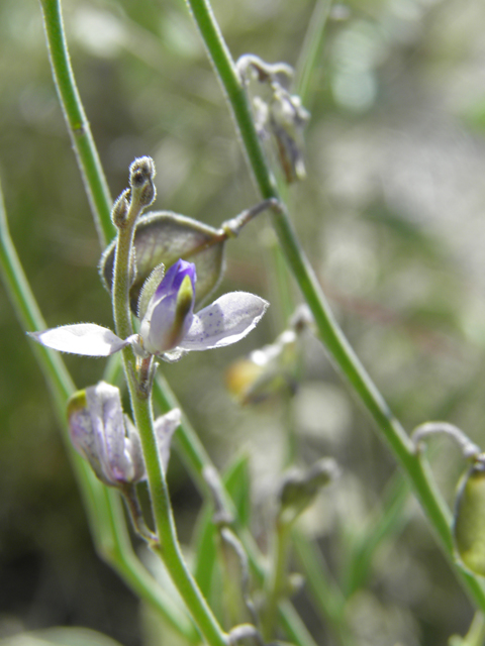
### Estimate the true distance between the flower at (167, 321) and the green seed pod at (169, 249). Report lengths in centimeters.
1

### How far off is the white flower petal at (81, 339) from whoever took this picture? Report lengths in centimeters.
4

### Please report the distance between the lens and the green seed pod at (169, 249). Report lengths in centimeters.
5

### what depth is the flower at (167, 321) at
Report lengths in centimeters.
4

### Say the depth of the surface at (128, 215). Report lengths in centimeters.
4

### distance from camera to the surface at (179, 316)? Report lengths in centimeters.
4

